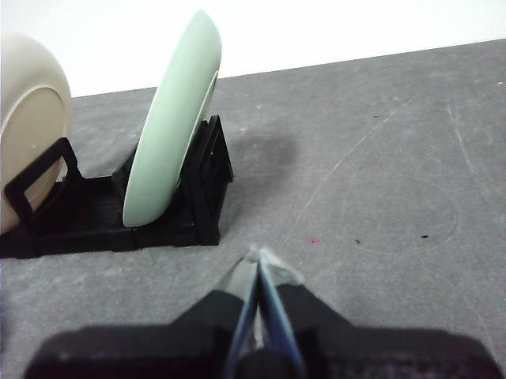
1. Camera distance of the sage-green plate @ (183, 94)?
9.5 in.
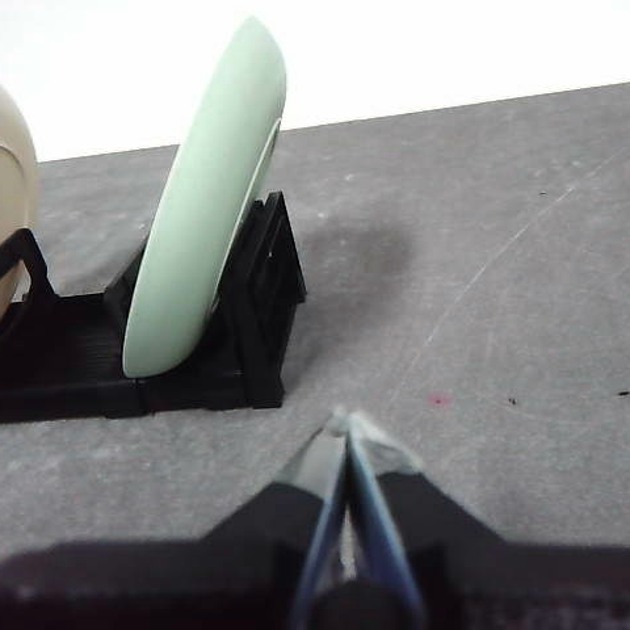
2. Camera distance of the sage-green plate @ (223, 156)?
9.5 in.
